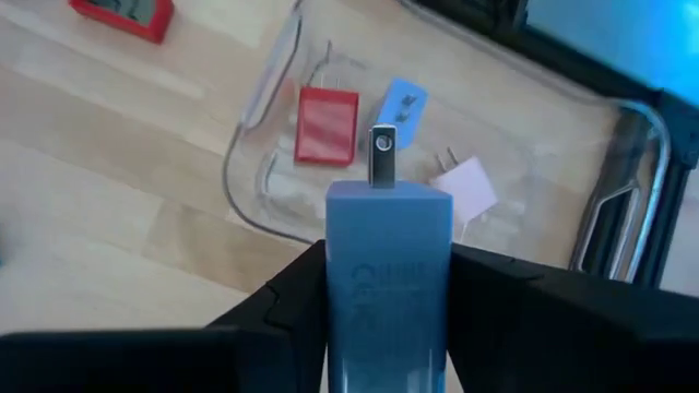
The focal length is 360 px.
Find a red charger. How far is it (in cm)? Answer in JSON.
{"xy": [329, 107], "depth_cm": 26.8}
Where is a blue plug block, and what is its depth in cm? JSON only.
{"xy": [387, 223], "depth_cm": 8.0}
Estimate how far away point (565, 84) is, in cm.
34.6
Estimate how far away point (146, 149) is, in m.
0.273
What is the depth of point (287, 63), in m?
0.297
